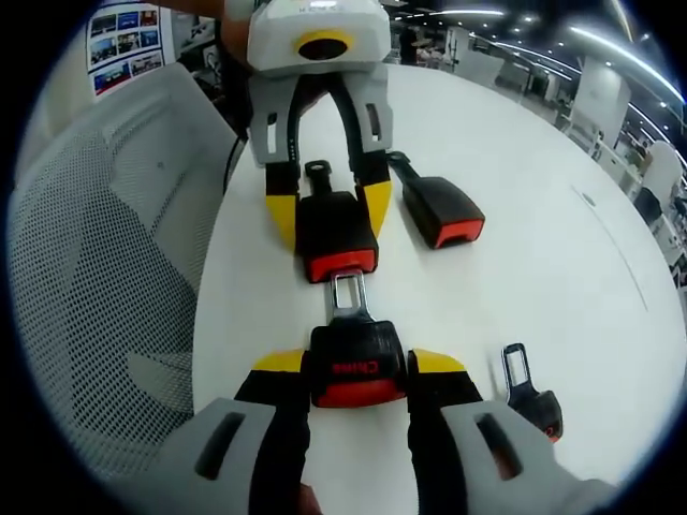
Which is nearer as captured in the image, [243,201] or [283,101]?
[283,101]

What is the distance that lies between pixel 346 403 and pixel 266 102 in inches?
7.05

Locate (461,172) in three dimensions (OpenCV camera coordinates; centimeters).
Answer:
(14.6, -11.3, 25.8)

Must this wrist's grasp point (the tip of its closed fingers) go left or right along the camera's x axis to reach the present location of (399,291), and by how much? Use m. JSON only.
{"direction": "right", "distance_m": 0.032}

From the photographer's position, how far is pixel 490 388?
112 mm

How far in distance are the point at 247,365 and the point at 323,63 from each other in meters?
0.190

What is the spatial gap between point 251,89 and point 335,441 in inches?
8.50

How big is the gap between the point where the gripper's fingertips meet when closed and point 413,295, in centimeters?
6.3

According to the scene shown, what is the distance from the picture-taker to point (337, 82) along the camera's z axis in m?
0.118

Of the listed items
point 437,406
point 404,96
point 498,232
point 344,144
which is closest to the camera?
point 437,406

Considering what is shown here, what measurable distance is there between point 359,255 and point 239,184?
18.7 cm

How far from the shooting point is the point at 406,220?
0.202 m

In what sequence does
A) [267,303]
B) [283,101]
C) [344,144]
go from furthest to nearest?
[344,144] > [267,303] > [283,101]

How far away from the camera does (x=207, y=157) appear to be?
0.239 metres

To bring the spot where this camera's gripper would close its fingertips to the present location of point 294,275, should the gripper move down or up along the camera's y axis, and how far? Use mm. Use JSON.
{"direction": "up", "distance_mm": 49}

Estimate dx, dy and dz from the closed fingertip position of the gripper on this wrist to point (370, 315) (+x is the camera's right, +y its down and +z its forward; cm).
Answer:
(1.0, -2.4, 1.9)

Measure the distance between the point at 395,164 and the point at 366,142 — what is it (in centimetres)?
12.1

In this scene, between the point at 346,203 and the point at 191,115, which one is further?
the point at 191,115

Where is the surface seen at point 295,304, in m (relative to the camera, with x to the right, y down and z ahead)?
(-0.037, 0.032, 0.152)

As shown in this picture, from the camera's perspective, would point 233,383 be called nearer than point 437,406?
No

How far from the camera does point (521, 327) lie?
0.451 feet

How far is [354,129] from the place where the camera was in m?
0.139

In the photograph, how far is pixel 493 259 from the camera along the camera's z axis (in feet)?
0.583

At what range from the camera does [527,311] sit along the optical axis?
5.71 inches

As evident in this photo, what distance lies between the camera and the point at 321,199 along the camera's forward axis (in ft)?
0.578

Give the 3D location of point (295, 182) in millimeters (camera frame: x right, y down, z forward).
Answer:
(-36, -50, 144)

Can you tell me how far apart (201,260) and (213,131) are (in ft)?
0.667
